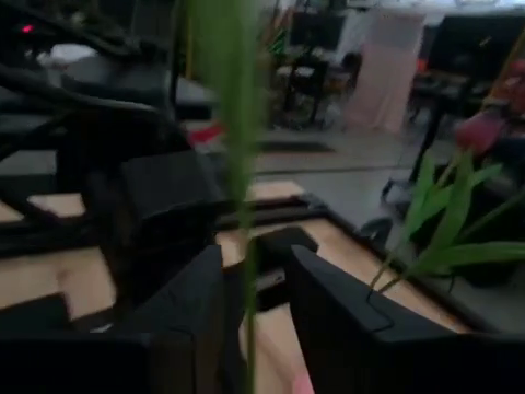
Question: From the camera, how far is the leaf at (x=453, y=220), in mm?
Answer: 292 mm

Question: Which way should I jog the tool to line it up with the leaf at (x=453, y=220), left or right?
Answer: Right

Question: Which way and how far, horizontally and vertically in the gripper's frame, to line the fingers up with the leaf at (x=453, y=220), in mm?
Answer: 179 mm to the right and 64 mm down

